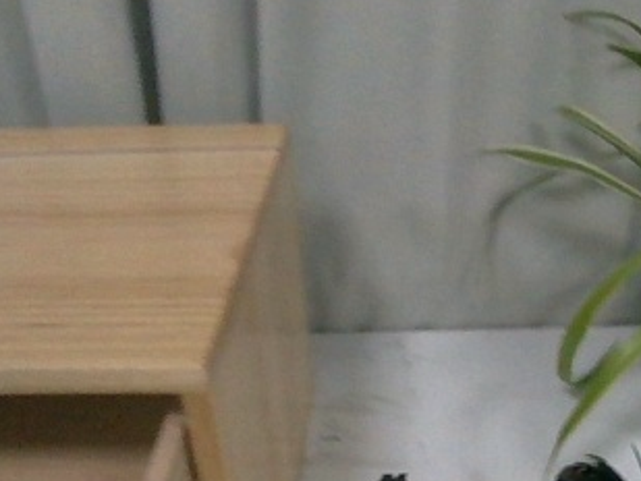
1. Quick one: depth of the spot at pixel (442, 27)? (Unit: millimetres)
553 millimetres
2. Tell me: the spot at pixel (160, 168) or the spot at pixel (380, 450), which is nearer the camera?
The spot at pixel (160, 168)
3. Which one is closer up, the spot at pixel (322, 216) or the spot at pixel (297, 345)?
The spot at pixel (297, 345)
